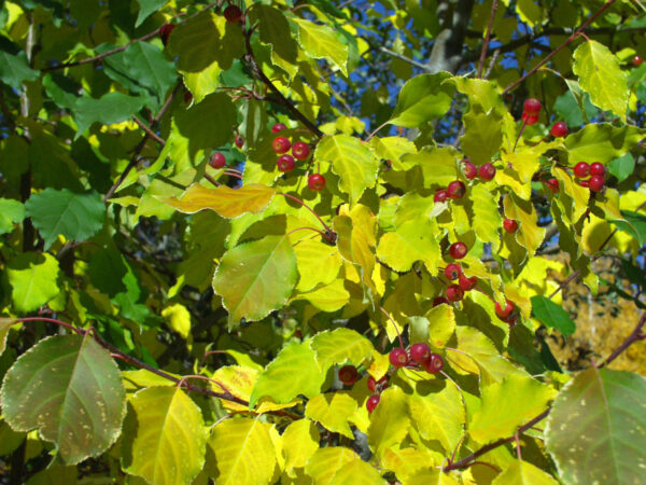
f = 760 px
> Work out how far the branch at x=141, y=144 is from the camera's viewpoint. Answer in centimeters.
66.2 centimeters
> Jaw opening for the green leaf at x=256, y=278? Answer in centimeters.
5.1 centimeters
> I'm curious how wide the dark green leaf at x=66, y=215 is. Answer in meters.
0.040 meters
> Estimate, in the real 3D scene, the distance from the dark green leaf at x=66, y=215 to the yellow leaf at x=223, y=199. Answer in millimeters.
283 millimeters
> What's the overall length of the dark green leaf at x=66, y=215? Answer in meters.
0.067 meters
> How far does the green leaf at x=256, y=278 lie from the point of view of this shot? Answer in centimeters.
42.5 centimeters
